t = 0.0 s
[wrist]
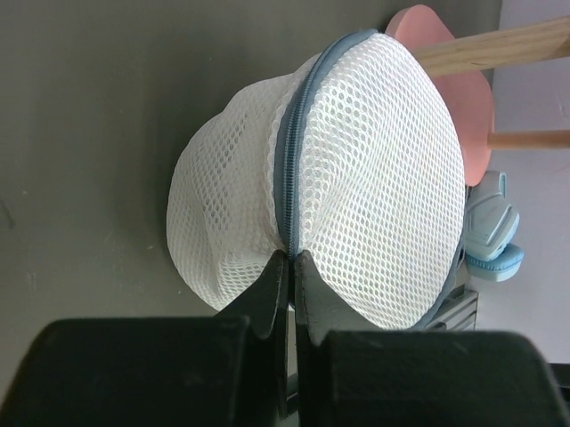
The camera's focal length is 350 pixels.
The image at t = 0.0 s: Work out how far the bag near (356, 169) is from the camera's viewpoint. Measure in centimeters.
16.1
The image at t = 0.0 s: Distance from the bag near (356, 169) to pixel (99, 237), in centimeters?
14.8
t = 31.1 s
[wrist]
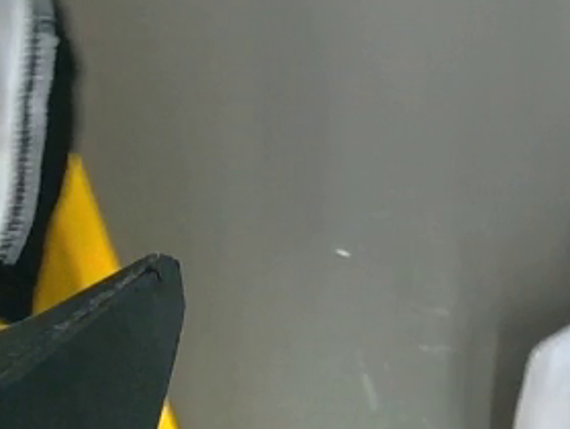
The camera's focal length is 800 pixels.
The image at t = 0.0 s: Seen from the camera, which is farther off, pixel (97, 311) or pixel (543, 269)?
pixel (543, 269)
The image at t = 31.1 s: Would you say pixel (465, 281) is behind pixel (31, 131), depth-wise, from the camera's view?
Yep
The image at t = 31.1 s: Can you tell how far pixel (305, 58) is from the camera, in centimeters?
33.7
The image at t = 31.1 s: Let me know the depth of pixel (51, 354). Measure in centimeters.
10.4
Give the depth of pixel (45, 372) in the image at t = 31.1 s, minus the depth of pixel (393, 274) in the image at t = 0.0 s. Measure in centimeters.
-8.6
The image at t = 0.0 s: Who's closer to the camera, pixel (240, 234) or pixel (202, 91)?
pixel (240, 234)
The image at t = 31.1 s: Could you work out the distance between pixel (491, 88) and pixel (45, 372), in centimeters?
29.0
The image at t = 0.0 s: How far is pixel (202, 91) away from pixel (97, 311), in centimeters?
15.2
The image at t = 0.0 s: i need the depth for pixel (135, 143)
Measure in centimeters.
20.5
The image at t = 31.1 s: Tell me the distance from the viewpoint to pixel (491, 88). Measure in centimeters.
35.4
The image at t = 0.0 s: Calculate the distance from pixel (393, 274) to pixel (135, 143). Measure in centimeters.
16.6
